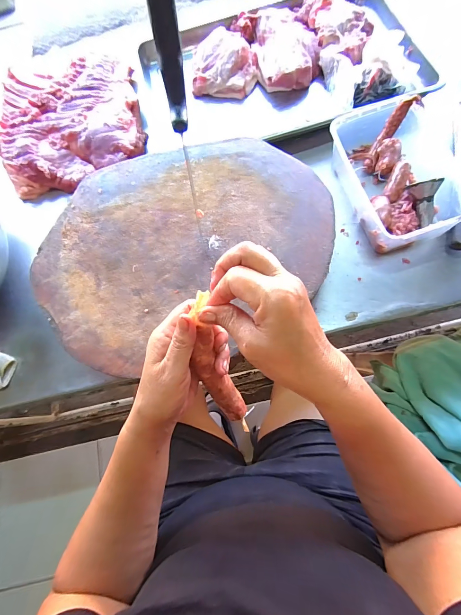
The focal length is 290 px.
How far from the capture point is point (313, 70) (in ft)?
2.05

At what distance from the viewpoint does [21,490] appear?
3.360 feet

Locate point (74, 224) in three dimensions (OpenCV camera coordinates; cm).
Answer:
(-25.5, -13.5, 47.4)

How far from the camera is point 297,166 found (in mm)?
489

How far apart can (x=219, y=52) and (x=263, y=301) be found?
0.69m

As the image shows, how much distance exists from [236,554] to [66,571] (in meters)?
0.18

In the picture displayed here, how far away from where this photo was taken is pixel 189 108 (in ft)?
2.19

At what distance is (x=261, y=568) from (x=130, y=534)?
0.460 ft

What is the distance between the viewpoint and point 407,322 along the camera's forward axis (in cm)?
113.3

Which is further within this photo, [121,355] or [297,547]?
[121,355]

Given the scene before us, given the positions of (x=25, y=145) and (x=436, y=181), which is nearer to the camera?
(x=436, y=181)

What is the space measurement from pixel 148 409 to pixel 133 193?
14.66 inches

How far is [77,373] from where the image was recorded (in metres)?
0.51

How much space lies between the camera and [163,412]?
26.1cm

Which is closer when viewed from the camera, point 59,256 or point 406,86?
point 59,256

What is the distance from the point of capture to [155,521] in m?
0.32

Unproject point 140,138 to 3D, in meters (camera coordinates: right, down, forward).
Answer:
(-0.189, -0.356, 0.614)

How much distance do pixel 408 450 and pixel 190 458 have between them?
340mm

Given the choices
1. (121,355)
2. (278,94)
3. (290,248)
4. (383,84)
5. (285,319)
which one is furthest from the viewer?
(278,94)

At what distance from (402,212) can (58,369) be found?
660 mm

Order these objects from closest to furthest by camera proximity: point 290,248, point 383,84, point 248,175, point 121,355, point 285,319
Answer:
point 285,319 < point 121,355 < point 290,248 < point 248,175 < point 383,84

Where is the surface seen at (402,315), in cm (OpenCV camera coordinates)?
(29.2, 1.4, 49.3)

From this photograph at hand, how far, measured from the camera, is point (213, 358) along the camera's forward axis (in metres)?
0.30
